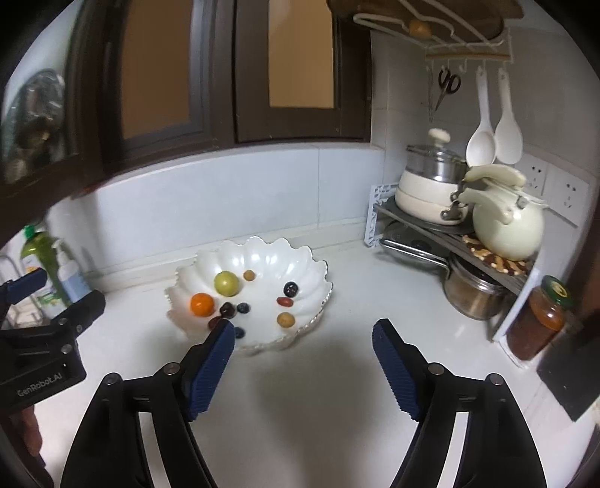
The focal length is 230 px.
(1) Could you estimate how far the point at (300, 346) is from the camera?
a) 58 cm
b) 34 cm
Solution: b) 34 cm
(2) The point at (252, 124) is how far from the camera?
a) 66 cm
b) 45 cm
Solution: b) 45 cm
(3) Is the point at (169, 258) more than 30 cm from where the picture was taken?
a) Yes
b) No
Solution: a) Yes
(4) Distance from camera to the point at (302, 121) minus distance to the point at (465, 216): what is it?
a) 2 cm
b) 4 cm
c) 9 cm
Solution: c) 9 cm
